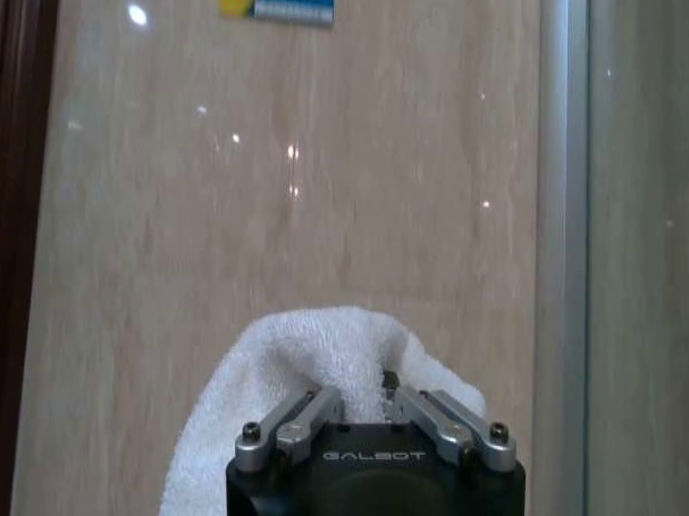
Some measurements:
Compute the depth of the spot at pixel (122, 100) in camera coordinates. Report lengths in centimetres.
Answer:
Roughly 38.3 cm from the viewpoint.
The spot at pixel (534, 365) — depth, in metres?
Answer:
Somewhere near 0.375 m.
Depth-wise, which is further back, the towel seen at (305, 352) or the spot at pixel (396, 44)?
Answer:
Probably the spot at pixel (396, 44).
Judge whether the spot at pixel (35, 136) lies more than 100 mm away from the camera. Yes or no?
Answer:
Yes
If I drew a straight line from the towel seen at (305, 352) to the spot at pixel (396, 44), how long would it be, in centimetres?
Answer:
That's roughly 30.6 cm.
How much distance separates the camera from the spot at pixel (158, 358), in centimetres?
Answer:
36.3 cm from the camera.
